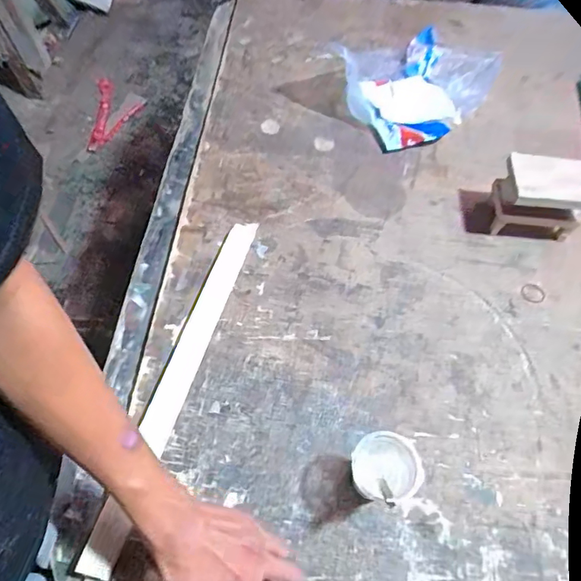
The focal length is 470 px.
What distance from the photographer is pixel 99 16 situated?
7.194ft

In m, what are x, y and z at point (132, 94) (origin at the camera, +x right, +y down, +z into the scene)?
(-0.683, -0.844, 2.032)

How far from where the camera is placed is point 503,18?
0.94m

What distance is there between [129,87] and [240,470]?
197.2 cm

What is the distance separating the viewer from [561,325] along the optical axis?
0.68 metres

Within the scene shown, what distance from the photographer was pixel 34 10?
6.256ft

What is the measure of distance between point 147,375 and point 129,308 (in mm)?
125

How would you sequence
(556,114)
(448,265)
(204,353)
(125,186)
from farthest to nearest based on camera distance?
(125,186)
(556,114)
(448,265)
(204,353)

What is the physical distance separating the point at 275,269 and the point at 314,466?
286mm

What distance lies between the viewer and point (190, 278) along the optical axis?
69.8cm

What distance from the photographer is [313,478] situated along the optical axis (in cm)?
56.9

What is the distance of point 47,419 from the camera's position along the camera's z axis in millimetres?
372

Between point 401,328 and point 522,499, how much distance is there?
0.828 ft

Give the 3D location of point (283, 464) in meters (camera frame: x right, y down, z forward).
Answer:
(-0.008, 0.213, 0.577)

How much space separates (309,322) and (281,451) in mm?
182

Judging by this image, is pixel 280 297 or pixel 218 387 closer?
pixel 218 387

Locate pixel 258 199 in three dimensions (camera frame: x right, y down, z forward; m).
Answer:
(-0.052, -0.150, 0.774)

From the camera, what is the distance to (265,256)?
0.72 m

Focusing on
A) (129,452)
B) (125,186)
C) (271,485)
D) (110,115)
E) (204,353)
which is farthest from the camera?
(110,115)

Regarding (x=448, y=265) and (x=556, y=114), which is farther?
(x=556, y=114)

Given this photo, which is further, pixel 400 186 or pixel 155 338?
pixel 400 186

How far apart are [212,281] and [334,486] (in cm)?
32.2

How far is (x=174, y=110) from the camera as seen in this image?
189.8 cm
